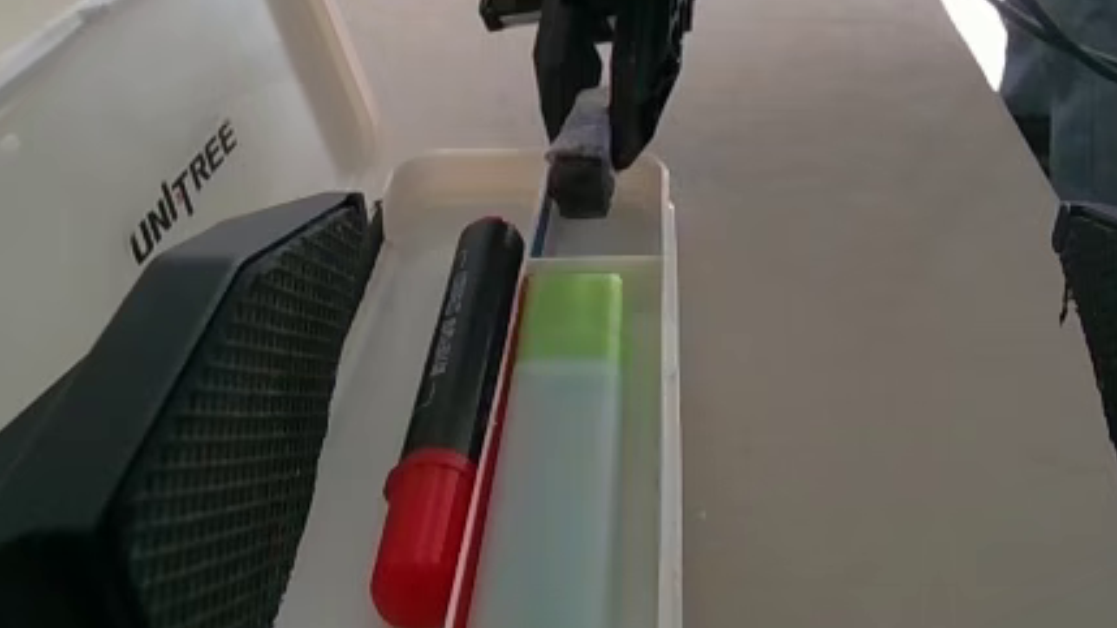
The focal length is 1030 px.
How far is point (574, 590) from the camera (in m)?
0.184
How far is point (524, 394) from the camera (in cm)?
23.2
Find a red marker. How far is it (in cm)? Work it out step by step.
Position in the image: (430, 485)
Opposite edges: (411, 415), (485, 431)
Size in pixels = √((485 - 411)² + (431 - 415)²) = 76 px
Real size ≈ 1.6 cm
Depth = focal length · real size / size in pixels = 1030 · 1.6 / 76 = 21.7 cm
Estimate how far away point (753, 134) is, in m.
0.356
